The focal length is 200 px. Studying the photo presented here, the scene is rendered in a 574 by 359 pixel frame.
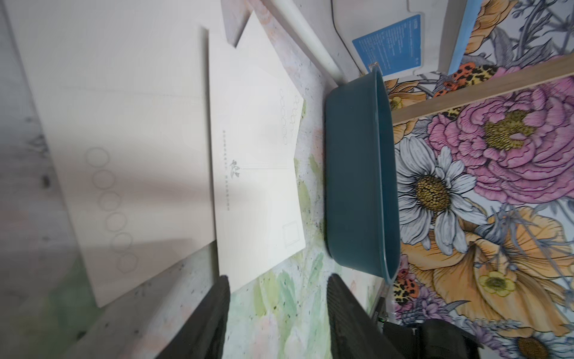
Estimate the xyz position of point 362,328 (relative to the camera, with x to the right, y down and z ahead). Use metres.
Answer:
(0.026, 0.046, 0.064)

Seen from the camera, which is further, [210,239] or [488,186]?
[488,186]

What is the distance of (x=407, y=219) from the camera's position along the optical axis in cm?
65.4

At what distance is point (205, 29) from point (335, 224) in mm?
205

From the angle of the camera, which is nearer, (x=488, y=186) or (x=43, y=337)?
(x=43, y=337)

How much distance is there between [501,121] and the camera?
54.2 centimetres

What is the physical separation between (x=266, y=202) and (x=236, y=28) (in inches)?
4.76

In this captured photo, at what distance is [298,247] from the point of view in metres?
0.190

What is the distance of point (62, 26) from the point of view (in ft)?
0.233

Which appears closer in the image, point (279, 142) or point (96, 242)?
point (96, 242)

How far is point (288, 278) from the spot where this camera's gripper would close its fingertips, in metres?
0.089

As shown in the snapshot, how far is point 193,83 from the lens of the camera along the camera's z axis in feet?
0.367

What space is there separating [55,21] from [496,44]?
87.9 centimetres

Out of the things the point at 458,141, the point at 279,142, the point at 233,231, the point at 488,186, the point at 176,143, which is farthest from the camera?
the point at 458,141

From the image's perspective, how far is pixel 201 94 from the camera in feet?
0.377

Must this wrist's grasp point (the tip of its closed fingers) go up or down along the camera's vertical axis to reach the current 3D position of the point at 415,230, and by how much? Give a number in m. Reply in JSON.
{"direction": "down", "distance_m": 0.118}

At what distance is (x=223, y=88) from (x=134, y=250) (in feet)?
0.313

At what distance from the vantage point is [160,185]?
0.095 metres

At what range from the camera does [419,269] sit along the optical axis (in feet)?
2.065

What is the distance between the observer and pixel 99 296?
75 millimetres

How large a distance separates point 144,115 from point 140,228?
0.047m

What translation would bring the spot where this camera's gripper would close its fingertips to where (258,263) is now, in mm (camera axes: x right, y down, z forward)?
(-16, 10, 50)

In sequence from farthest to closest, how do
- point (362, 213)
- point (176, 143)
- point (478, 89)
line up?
point (478, 89)
point (362, 213)
point (176, 143)

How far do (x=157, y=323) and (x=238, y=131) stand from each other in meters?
0.105

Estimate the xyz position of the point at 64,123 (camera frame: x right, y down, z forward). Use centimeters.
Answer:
(-7.6, -1.7, 7.0)

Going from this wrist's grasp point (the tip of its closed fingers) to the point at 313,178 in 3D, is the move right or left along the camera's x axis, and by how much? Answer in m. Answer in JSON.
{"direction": "right", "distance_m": 0.037}

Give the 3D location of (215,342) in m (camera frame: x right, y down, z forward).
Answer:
(-0.026, 0.063, 0.080)
